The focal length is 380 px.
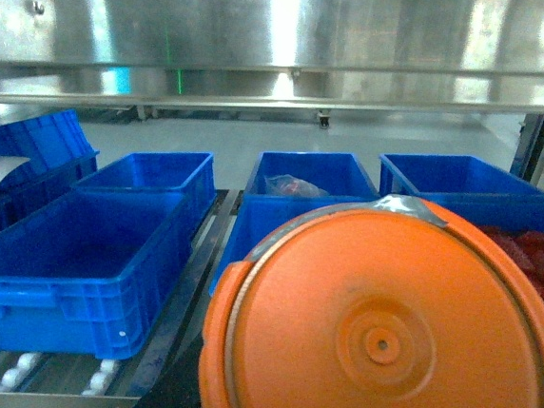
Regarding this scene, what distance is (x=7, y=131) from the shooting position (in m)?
1.058

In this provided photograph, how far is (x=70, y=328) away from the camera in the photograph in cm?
64.9

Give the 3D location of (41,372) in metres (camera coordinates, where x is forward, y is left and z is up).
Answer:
(0.677, 0.404, -0.296)

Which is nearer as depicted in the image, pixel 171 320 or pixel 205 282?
pixel 171 320

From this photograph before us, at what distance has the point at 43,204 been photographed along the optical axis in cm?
114.7

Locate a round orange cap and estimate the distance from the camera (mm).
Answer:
(382, 326), 75 mm

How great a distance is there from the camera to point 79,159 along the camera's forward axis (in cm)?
130.0

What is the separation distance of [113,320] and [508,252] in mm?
783

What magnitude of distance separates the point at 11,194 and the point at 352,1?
1032 millimetres

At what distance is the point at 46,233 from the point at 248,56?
0.813 metres

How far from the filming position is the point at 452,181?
1.381 metres

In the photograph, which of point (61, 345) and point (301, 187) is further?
point (301, 187)

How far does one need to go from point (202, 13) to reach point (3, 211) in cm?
94.3

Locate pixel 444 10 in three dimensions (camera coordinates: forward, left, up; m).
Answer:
(0.268, -0.122, 0.137)

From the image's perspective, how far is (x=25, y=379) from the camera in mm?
649

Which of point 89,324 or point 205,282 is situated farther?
point 205,282

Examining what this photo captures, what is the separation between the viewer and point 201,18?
0.947ft

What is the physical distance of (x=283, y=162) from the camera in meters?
1.391
